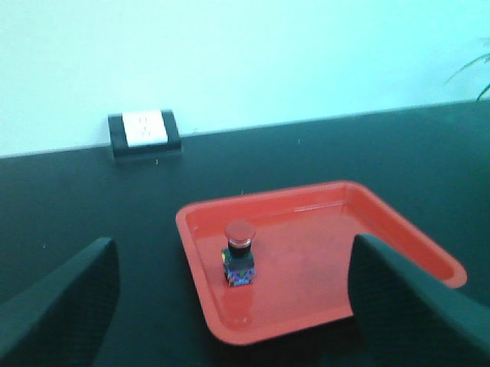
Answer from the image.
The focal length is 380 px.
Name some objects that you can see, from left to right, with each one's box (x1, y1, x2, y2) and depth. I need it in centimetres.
1. red tray: [176, 181, 467, 345]; 56.0 cm
2. small bottle: [221, 221, 256, 287]; 47.1 cm

